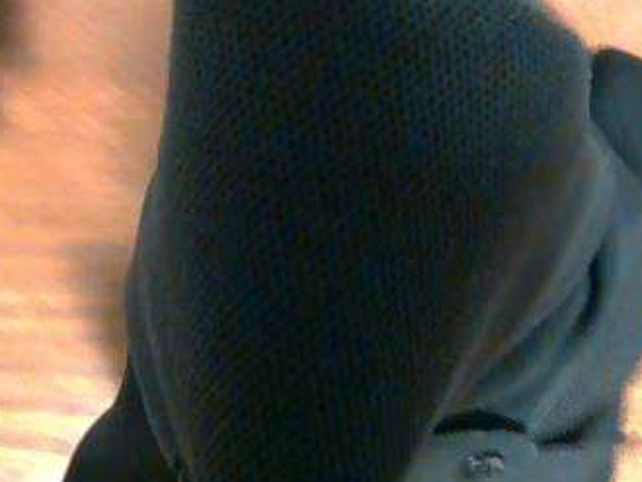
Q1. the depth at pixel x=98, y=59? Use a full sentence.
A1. The z-distance from the camera to pixel x=98, y=59 is 22.0 cm.

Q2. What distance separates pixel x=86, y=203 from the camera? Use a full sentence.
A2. Pixel x=86, y=203 sits 21.7 cm from the camera.

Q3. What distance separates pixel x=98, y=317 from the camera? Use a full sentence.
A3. From the viewpoint of this photo, pixel x=98, y=317 is 21.5 cm away.

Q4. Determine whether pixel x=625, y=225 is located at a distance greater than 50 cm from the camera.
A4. No

